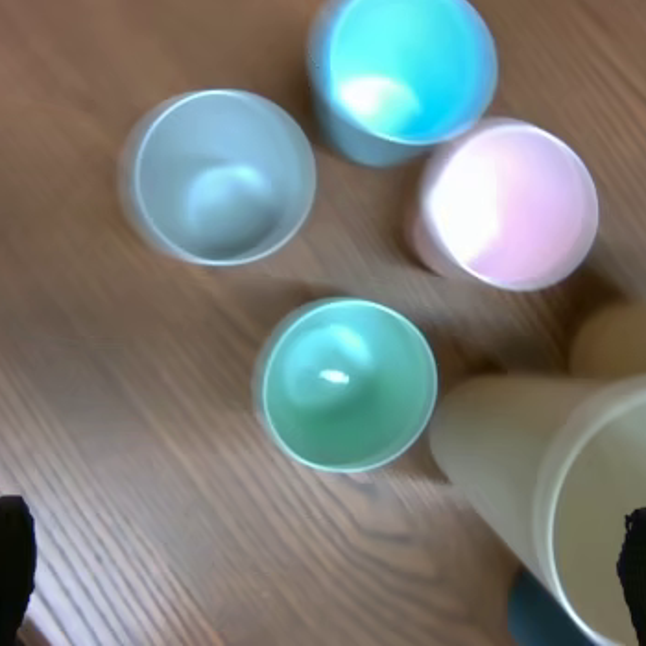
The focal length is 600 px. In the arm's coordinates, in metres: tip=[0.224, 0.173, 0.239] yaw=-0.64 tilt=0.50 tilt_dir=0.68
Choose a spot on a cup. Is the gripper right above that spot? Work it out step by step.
Cup: pixel (216, 159)
Where the gripper would land: (278, 400)
Offset right in the image ≈ -0.031 m
Offset up in the image ≈ 0.123 m
Image right, in the arm's axes = (cos(yaw), sin(yaw)) = (cos(-0.64), sin(-0.64)) = (0.802, -0.597)
Image up, in the arm's axes = (-sin(yaw), cos(yaw)) = (0.597, 0.802)
Move = offset right × image right + offset up × image up = -0.031 × (0.802, -0.597) + 0.123 × (0.597, 0.802) = (0.049, 0.117) m
New position = tip + move = (0.224, 0.173) + (0.049, 0.117) = (0.273, 0.290) m
Length of the move = √(0.049² + 0.117²) = 0.127 m
Lined up (within 0.02 m)? 0.127 ≥ 0.02, so no
